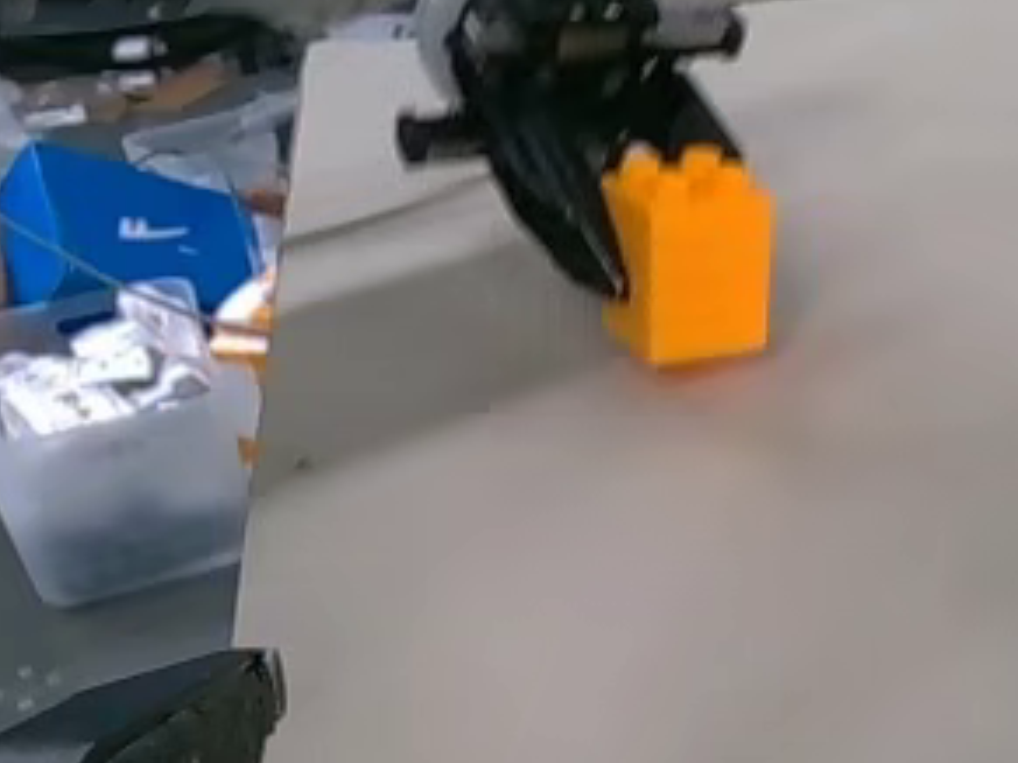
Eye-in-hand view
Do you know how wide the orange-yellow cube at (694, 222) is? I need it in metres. Around 0.035 meters
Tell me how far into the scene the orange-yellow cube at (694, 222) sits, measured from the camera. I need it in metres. Around 0.321 meters
